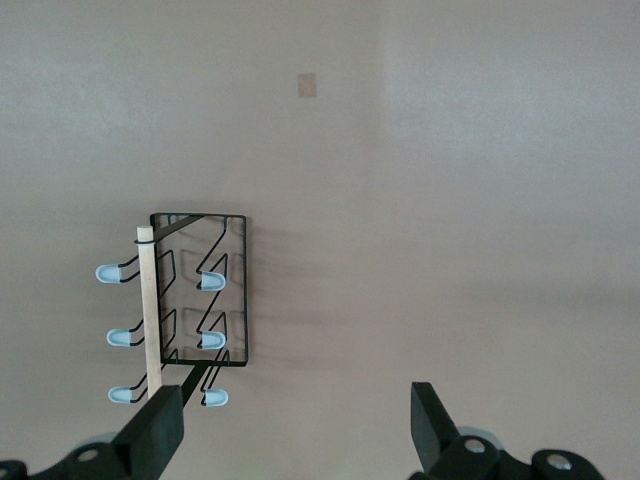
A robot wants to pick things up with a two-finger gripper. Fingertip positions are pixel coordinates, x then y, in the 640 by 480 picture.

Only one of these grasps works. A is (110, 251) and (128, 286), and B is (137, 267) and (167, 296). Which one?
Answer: A

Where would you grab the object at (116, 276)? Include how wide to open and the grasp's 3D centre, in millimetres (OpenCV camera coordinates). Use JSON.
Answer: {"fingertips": [[121, 249], [131, 284]], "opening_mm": 41, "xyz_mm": [-217, 25, 425]}

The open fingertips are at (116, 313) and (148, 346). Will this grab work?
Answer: Yes

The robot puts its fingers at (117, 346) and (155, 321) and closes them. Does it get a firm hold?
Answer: Yes

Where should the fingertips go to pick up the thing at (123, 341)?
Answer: [[112, 314], [148, 348]]

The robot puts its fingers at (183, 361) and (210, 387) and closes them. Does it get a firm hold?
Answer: Yes

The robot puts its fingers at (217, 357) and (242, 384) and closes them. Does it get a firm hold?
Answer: No

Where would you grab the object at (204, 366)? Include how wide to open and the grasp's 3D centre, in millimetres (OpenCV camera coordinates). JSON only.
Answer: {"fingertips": [[182, 388], [219, 356]], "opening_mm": 82, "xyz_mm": [-185, 194, 581]}

